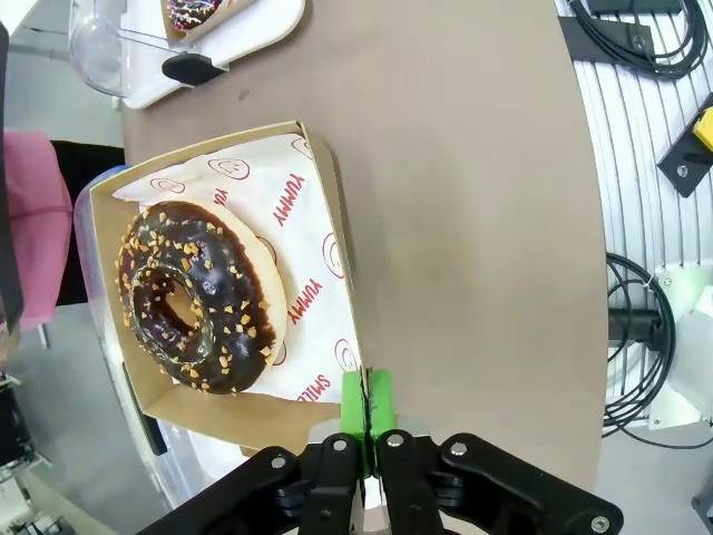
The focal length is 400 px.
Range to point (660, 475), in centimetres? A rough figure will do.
Around 52 centimetres.
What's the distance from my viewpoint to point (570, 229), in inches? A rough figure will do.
Around 13 inches.
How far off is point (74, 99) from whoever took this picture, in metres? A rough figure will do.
Around 1.84 metres.
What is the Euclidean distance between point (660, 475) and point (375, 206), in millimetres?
Around 709 millimetres.
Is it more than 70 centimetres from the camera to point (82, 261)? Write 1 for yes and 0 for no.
0
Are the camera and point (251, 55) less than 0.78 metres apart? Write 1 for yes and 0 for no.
1
